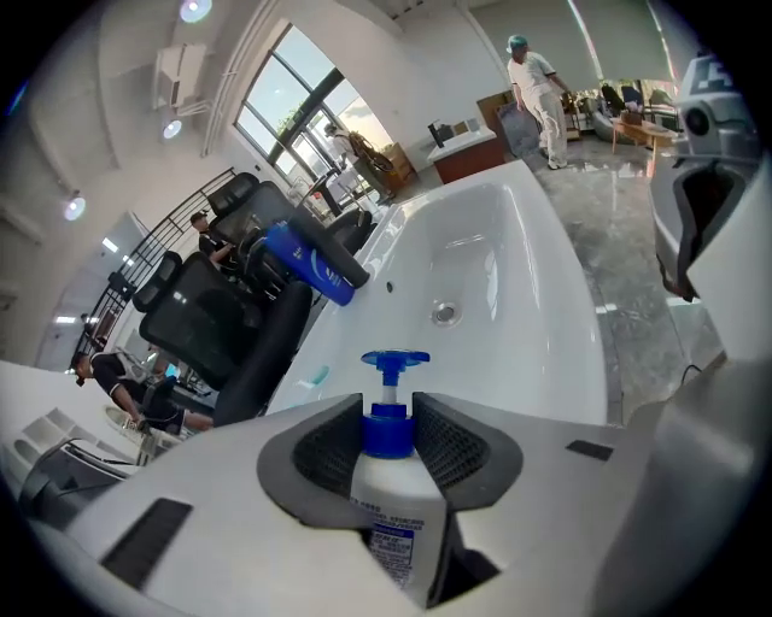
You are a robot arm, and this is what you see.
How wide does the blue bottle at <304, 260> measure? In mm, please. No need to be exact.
54 millimeters.

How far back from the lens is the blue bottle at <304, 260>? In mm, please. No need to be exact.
293 millimeters.

